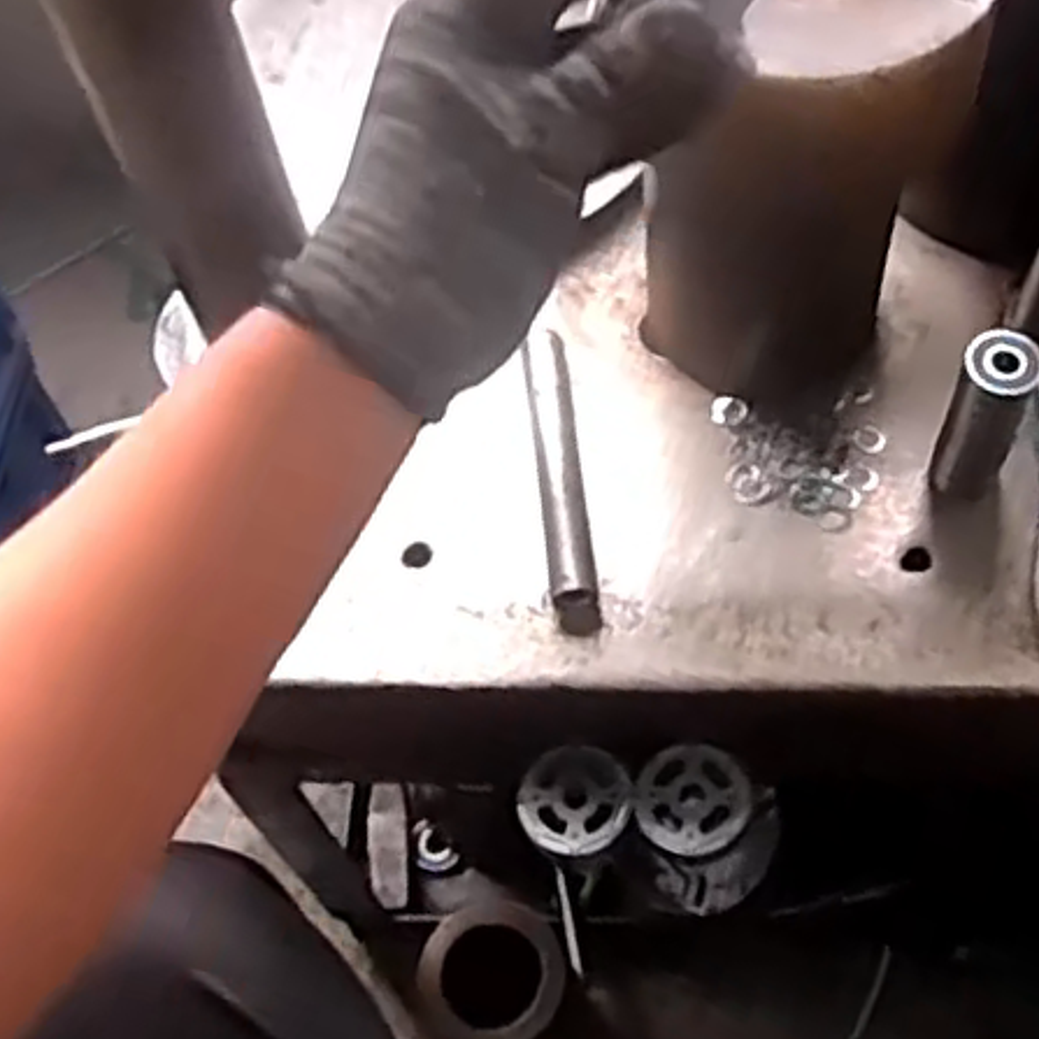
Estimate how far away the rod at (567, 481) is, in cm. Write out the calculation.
Edge pixels: (545, 327), (581, 638)
Physical size ≈ 14.3 cm
Size in the image = √((581 - 545)² + (638 - 327)²) = 313 px
Focal length ≈ 1380 px
Distance from the camera = focal length · physical size / size in the image = 1380 · 14.3 / 313 = 63.0 cm
